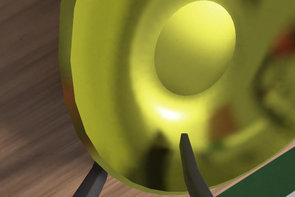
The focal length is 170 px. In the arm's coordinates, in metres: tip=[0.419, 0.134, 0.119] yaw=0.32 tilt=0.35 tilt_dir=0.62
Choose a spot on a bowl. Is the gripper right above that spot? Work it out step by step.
Bowl: at (185, 82)
Going straight down, the gripper lands at: (139, 122)
Error right in the image ≈ 0.033 m
Error up in the image ≈ 0.031 m
Image right, in the arm's axes = (cos(yaw), sin(yaw)) = (cos(0.32), sin(0.32)) = (0.949, 0.315)
Image up, in the arm's axes = (-sin(yaw), cos(yaw)) = (-0.315, 0.949)
Move = error right · image right + error up · image up = 0.033 · (0.949, 0.315) + 0.031 · (-0.315, 0.949) = (0.022, 0.040) m
Target = tip + move = (0.419, 0.134) + (0.022, 0.040) = (0.441, 0.174) m
Length of the move = √(0.022² + 0.040²) = 0.046 m
Lined up (within 0.02 m)? 0.046 ≥ 0.02, so no
